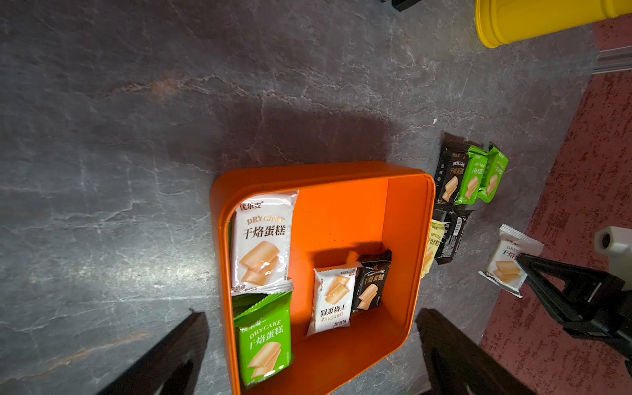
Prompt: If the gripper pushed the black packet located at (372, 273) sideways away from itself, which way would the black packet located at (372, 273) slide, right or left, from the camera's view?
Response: Right.

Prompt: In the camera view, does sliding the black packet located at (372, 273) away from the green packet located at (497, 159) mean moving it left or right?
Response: Left.

